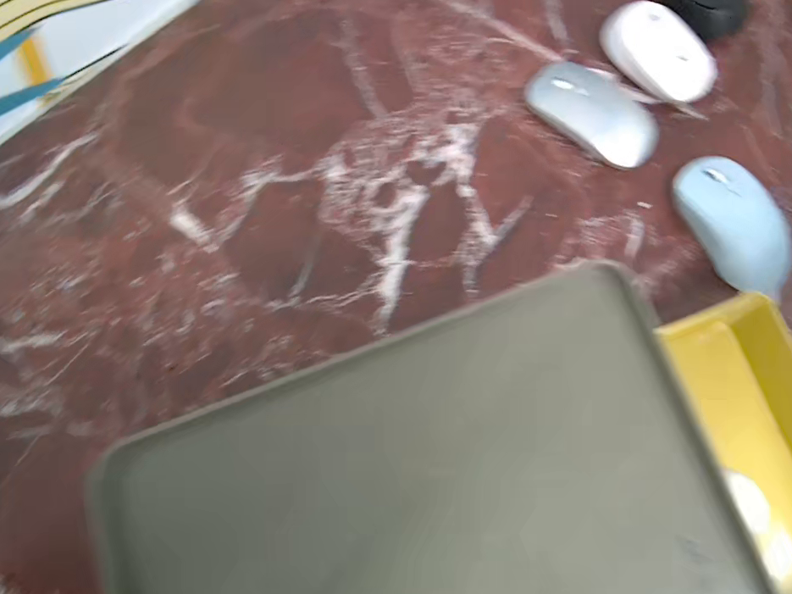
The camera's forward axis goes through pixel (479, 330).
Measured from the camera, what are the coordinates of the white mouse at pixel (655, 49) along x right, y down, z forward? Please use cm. (14.6, -22.4, 48.2)
